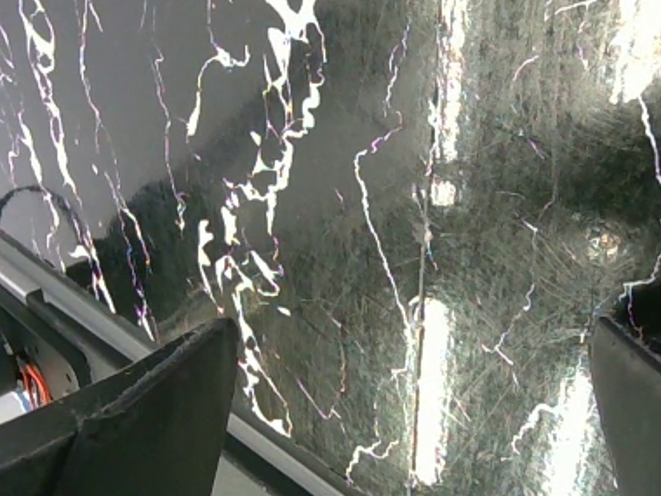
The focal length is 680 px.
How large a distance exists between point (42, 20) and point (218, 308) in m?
0.137

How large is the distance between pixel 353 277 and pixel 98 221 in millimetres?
166

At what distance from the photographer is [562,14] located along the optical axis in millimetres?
128

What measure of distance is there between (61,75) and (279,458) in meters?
0.183

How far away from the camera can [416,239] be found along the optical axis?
180mm

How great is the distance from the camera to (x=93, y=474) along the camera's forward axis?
3.49 inches

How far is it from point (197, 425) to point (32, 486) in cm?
5.2

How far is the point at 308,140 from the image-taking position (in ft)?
0.647

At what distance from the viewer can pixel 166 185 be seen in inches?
10.52

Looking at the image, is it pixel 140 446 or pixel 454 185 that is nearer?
pixel 140 446

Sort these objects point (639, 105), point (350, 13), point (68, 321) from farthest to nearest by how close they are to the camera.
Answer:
point (68, 321) > point (350, 13) > point (639, 105)

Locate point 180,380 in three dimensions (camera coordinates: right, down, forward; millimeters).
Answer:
(-25, 22, 119)

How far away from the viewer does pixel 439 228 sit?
0.173 metres

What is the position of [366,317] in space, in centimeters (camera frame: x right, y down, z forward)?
(1.1, 2.1, 20.9)

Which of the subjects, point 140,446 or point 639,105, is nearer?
point 140,446

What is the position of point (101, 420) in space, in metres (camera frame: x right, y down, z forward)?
(-0.030, 0.023, 0.094)

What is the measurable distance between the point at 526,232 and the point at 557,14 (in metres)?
0.049

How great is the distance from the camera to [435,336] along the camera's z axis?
0.620ft

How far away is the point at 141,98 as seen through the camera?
0.256 metres

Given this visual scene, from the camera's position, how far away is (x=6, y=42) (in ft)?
1.063

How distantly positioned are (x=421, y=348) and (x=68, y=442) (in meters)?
0.123

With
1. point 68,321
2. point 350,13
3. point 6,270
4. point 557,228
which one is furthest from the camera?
point 6,270

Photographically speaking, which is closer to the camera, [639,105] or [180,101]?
[639,105]
